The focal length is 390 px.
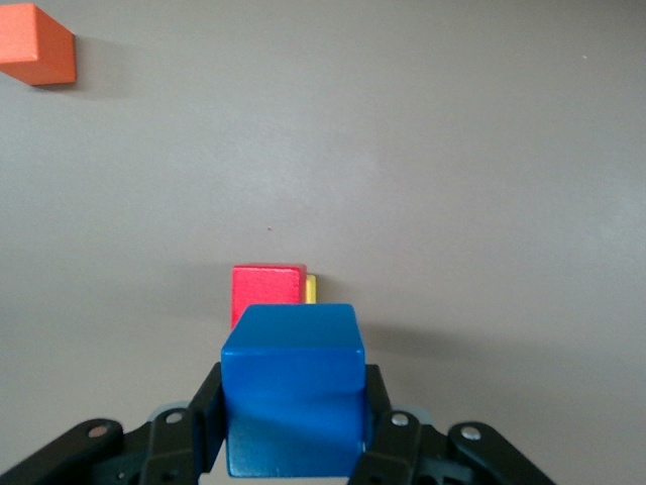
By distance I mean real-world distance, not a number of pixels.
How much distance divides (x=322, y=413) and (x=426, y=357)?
260 millimetres

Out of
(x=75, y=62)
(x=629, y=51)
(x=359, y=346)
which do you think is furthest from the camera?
(x=75, y=62)

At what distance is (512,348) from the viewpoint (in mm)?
363

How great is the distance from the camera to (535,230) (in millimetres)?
362

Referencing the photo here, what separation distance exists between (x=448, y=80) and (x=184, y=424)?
364mm

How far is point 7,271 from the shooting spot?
39.4 centimetres

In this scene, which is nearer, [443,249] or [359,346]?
[359,346]

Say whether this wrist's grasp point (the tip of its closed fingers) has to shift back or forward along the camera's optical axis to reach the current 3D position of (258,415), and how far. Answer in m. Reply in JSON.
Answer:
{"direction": "back", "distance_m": 0.033}

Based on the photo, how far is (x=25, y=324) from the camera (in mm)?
393

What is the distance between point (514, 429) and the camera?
0.363 m

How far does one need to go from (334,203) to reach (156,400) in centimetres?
26.2

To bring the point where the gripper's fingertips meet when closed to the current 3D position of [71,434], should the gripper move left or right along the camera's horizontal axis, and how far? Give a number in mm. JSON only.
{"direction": "left", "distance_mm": 59}

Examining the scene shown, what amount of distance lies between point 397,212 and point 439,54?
0.510 feet

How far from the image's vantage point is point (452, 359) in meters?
0.366

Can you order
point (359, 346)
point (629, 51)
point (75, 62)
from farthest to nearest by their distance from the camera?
point (75, 62)
point (629, 51)
point (359, 346)

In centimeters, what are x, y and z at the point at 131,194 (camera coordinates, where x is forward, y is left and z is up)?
(38.6, 19.3, 4.9)

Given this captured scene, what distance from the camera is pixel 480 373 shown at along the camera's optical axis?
0.365 meters

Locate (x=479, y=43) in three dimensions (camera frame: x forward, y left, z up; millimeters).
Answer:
(365, -145, 188)

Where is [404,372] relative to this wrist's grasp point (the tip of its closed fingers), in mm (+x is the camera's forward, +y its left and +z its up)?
(205, -85, -62)

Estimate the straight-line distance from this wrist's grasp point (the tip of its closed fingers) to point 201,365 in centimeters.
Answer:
25.1

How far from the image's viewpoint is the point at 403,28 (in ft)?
1.212

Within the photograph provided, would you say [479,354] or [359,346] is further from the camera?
[479,354]

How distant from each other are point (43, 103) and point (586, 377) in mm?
592

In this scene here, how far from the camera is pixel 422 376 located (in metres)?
0.368

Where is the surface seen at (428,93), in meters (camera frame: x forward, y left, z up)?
(0.368, -0.097, 0.142)

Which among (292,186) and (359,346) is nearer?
(359,346)

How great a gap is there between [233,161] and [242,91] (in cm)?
6.9
